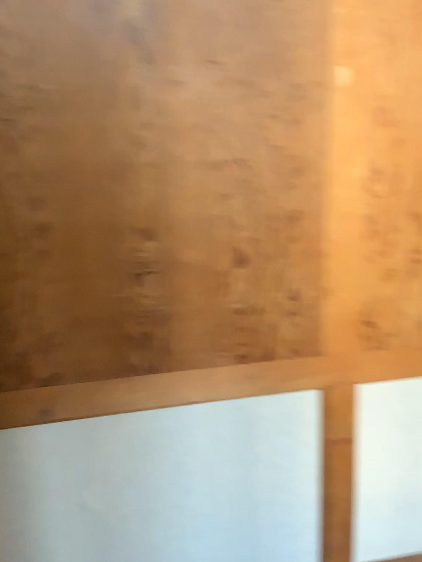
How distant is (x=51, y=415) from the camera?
1572 millimetres

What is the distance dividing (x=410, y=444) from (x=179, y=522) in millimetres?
802

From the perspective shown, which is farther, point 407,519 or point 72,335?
point 407,519

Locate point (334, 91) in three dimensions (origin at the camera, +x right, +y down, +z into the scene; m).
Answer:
(0.34, -0.52, 1.58)

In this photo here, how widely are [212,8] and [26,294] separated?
34.5 inches

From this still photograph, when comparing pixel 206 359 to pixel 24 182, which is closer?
pixel 24 182

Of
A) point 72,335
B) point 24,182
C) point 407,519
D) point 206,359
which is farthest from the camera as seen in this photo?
point 407,519

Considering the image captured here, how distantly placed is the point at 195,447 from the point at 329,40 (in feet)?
4.00

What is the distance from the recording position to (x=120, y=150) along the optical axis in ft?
4.84

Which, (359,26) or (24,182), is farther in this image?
(359,26)

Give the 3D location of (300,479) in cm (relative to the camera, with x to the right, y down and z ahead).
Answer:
(29, 64, 184)

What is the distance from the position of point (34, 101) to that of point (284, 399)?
3.61ft

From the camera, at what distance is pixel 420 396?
6.16 ft

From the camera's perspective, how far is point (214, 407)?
1.71 m

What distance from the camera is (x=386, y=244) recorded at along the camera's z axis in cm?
171

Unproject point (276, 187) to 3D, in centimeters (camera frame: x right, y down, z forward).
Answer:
(18, -26, 159)

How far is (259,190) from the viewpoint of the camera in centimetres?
158

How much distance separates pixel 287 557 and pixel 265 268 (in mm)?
991

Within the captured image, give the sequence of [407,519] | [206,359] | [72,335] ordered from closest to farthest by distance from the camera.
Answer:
[72,335] < [206,359] < [407,519]

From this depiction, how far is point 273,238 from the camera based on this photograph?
1619mm

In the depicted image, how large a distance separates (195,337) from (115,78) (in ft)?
2.38

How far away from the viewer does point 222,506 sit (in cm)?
179

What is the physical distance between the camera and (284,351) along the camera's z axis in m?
1.70
